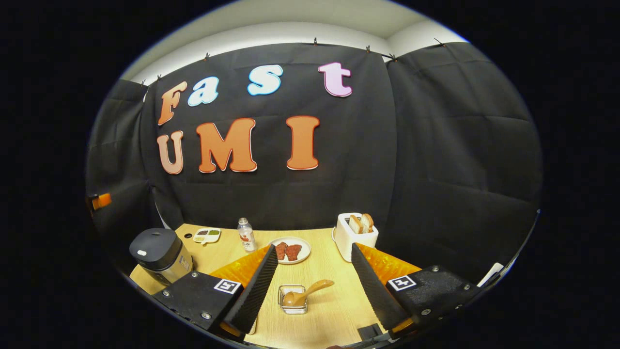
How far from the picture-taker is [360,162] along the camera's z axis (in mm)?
819

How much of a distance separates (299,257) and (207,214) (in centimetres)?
67.1

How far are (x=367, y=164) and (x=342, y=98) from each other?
448 mm

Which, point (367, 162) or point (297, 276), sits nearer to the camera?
point (297, 276)

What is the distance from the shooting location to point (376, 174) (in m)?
0.84

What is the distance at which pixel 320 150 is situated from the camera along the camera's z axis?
2.570ft

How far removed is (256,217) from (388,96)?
3.804 feet

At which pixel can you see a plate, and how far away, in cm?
[304, 251], 60.6 cm

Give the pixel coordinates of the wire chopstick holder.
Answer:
(292, 299)

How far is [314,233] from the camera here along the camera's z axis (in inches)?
30.60

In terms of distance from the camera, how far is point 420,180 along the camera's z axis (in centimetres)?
65.9

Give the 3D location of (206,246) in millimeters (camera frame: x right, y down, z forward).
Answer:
(-529, 390, 568)

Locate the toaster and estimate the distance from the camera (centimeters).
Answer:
(353, 236), 47.8 centimeters

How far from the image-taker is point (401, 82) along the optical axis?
649 mm

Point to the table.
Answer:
(329,310)

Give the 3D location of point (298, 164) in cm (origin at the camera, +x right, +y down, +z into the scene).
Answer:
(-6.7, -8.3, 79.1)

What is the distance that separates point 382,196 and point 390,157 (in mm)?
274

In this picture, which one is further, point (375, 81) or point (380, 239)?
point (380, 239)

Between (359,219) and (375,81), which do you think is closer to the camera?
(359,219)

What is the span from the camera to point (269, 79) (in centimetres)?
65.5

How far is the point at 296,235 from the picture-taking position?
2.502 ft
